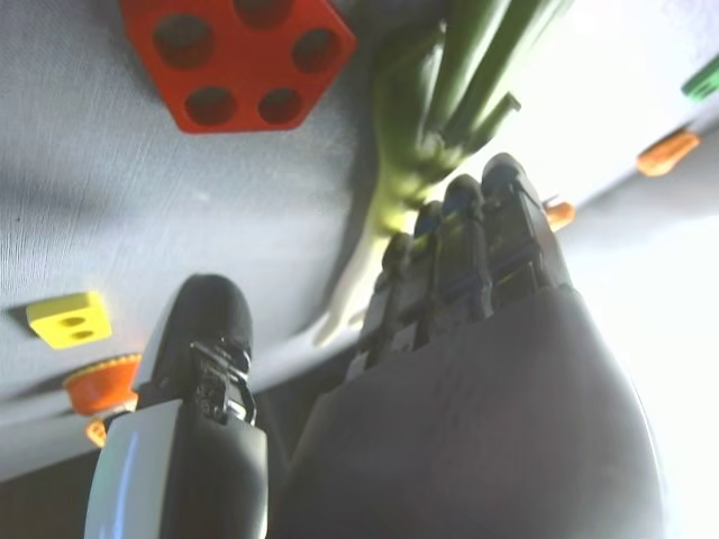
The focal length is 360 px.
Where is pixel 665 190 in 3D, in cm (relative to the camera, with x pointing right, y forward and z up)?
(32.0, 40.6, 10.0)

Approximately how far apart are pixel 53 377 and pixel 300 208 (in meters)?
0.210

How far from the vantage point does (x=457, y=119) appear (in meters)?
0.116

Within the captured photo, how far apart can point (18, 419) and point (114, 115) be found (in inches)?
13.00

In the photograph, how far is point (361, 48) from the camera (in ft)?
0.330

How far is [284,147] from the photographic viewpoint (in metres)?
0.127

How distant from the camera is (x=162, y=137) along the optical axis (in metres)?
0.102

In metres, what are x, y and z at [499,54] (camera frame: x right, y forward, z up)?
(0.032, 0.098, 0.061)

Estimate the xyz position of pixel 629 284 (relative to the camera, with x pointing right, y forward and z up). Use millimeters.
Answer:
(326, 477, -7)

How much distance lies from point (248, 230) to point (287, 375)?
66.7cm

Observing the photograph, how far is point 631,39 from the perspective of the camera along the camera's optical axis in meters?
0.157

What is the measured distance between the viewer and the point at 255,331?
34.6 centimetres

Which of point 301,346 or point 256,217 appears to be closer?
point 256,217

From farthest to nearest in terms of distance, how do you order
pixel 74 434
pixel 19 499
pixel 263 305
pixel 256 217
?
pixel 19 499
pixel 74 434
pixel 263 305
pixel 256 217

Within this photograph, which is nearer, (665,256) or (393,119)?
(393,119)

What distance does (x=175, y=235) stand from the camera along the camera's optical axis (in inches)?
5.83

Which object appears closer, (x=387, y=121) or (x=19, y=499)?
(x=387, y=121)

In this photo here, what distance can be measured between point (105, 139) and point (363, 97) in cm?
7.5

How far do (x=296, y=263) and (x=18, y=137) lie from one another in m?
0.153

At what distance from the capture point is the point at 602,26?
0.458ft

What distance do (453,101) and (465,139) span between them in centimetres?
1.9

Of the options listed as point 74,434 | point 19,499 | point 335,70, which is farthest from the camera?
point 19,499

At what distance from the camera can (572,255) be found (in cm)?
50.0
